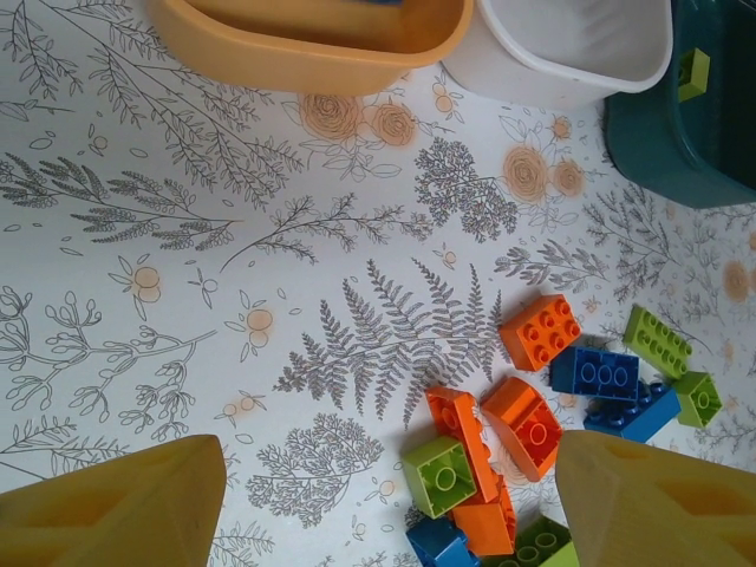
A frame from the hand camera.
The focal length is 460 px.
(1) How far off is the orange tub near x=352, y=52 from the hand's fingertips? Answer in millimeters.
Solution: 176 millimeters
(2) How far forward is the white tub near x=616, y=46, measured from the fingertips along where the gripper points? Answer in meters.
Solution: 0.310 meters
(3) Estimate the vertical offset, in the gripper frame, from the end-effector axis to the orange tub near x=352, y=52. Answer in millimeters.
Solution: 76 millimeters up
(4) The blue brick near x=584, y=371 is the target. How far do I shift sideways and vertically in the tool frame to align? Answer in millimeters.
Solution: 138 millimeters right; 121 millimeters down
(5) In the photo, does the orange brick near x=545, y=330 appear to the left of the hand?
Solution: No
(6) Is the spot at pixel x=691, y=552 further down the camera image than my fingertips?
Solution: Yes
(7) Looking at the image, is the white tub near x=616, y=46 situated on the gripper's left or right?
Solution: Right
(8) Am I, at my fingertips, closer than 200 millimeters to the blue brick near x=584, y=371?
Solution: No
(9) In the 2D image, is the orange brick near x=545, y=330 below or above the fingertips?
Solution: Above
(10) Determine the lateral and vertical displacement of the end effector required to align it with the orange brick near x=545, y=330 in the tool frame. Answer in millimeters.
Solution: 104 millimeters right; 85 millimeters down
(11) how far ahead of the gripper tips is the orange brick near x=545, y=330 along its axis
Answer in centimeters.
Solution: 18.7 centimeters
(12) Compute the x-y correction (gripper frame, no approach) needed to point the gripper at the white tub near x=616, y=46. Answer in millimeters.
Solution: 170 millimeters right; 83 millimeters up
